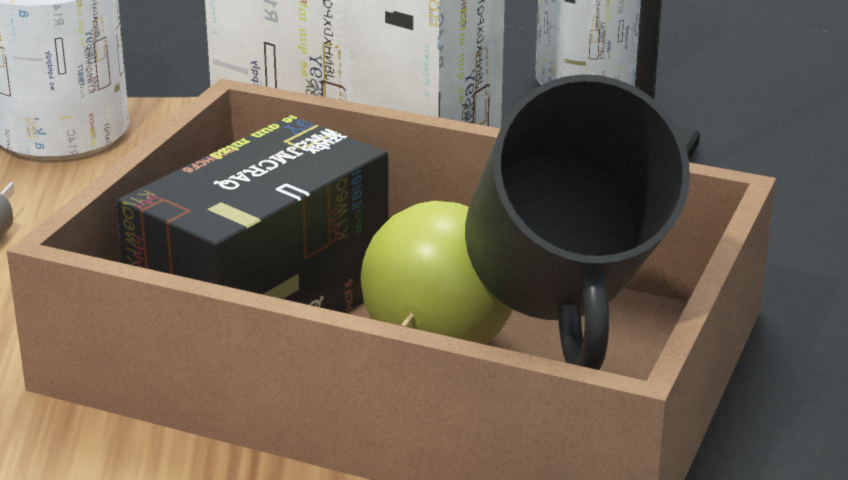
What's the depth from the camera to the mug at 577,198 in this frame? I'd estimate 0.779 meters.
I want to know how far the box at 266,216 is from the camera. That's 0.773 meters.
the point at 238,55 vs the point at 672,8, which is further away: It's the point at 672,8.
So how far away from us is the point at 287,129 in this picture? I'd estimate 0.850 meters.
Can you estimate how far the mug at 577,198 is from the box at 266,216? Around 0.142 meters, point to point.
